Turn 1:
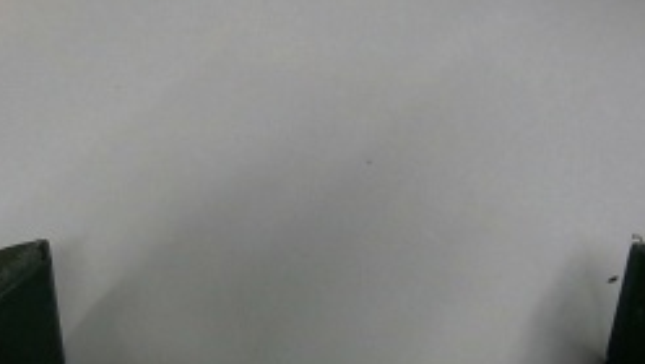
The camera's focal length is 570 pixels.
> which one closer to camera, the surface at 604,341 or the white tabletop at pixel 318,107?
The surface at 604,341.
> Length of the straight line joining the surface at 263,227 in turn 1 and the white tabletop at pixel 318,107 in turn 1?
1.2 inches.
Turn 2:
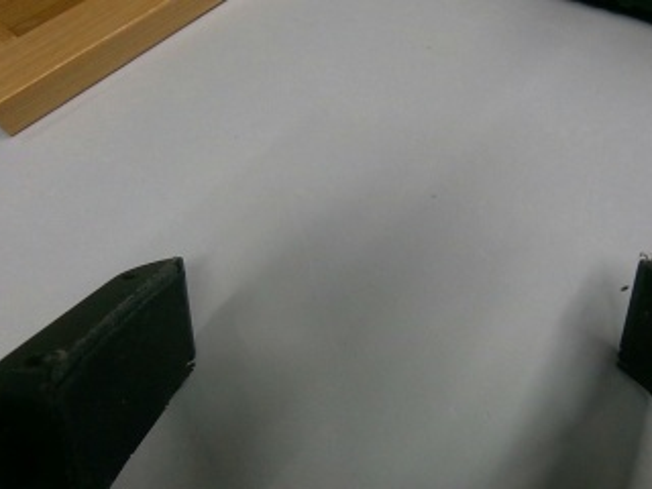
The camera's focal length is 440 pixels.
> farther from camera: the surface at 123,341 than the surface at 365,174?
No.
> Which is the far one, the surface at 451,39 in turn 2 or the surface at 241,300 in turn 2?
The surface at 451,39 in turn 2.
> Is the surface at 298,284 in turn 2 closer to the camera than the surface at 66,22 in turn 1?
Yes.
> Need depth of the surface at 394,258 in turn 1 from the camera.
4.4 inches.
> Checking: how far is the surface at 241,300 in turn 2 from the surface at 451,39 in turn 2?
4.2 inches.
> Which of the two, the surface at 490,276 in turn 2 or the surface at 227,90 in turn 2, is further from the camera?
The surface at 227,90 in turn 2.
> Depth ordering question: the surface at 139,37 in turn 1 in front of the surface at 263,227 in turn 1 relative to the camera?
No.
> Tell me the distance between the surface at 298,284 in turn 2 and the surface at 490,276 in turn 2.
1.9 inches.
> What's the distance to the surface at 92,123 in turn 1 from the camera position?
4.8 inches.
